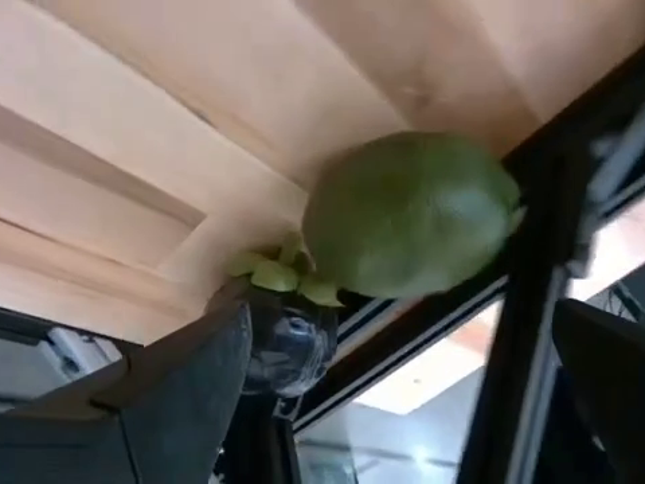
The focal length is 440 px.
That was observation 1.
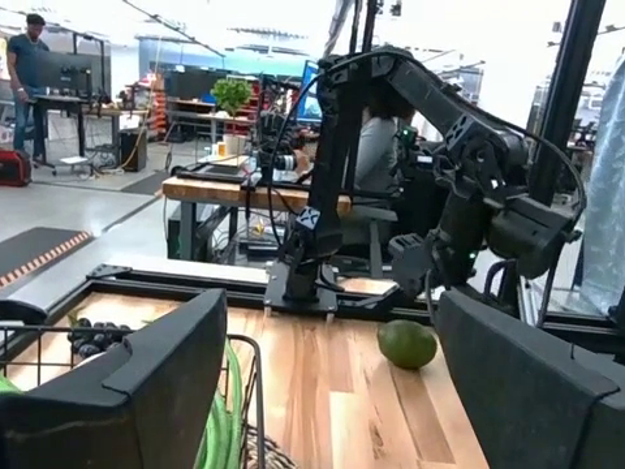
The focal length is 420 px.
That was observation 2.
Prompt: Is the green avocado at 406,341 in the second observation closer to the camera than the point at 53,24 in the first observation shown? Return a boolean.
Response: False

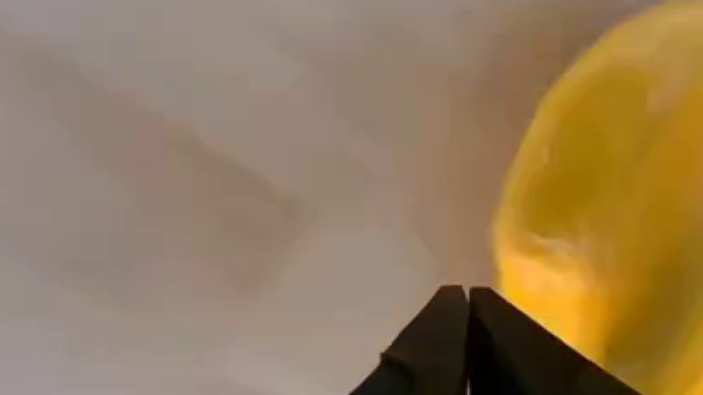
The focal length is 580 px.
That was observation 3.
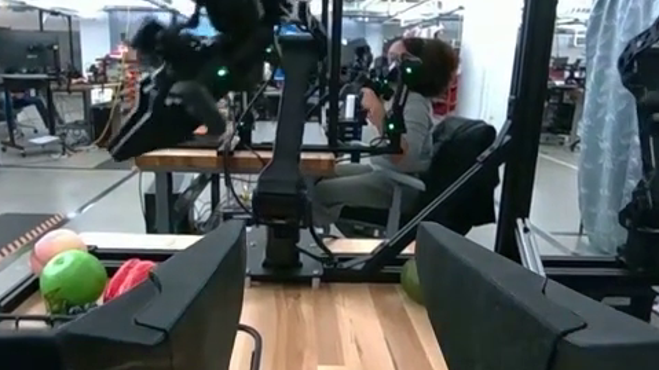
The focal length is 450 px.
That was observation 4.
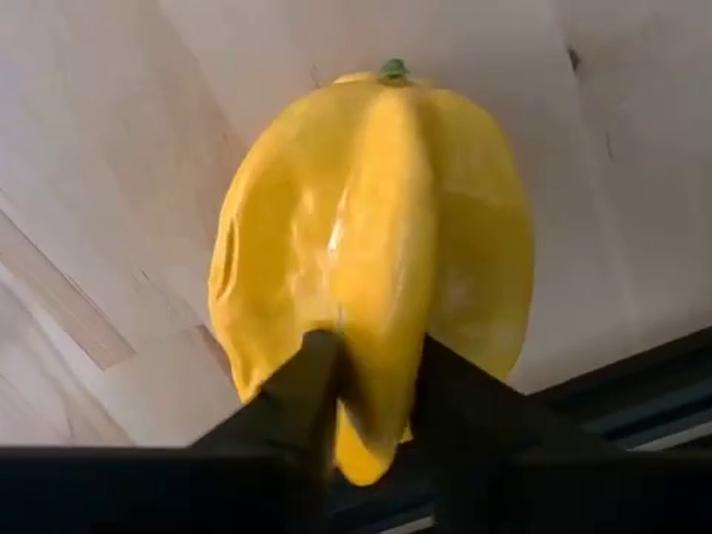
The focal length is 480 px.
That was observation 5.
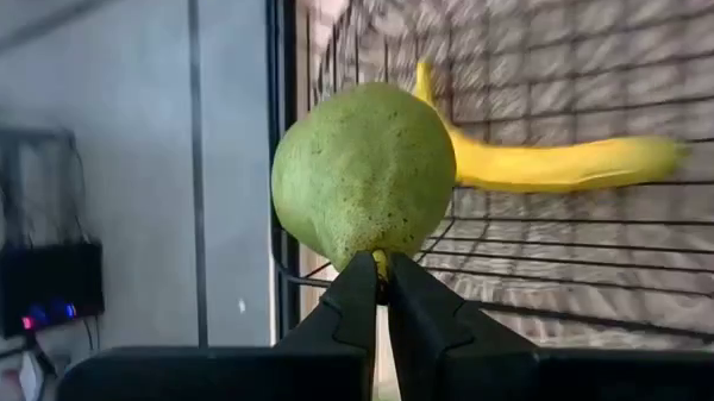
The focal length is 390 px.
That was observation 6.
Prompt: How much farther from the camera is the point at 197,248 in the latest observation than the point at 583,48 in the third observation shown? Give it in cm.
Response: 166.2 cm

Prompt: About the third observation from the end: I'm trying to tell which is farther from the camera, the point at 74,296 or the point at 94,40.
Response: The point at 94,40

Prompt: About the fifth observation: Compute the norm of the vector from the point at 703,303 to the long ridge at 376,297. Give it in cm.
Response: 15.8 cm

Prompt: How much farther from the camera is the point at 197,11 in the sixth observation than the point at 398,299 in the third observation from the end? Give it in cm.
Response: 104.4 cm

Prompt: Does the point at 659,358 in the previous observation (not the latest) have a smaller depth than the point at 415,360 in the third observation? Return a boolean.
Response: False

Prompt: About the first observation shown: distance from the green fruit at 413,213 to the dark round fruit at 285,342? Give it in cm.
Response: 7.6 cm

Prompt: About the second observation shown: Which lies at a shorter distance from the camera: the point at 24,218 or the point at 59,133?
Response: The point at 24,218

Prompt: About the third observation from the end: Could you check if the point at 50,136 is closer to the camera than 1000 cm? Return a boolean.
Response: True

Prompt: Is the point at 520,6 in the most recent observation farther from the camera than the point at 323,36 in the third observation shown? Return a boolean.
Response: True

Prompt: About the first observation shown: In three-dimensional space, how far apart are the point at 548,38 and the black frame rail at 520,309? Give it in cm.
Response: 11.0 cm

